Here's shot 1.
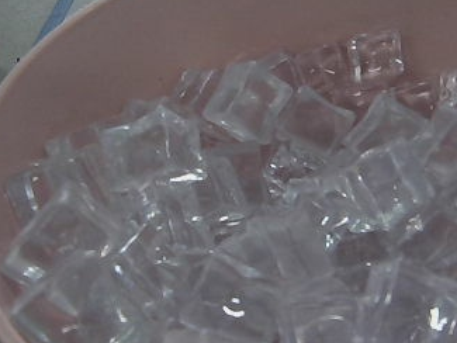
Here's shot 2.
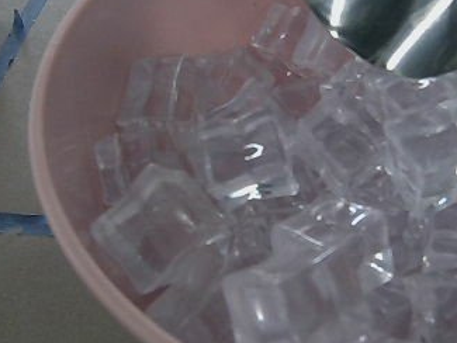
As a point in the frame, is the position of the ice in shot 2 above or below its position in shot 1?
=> below
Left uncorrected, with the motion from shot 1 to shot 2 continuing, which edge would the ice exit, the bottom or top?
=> bottom
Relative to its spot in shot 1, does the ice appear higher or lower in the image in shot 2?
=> lower
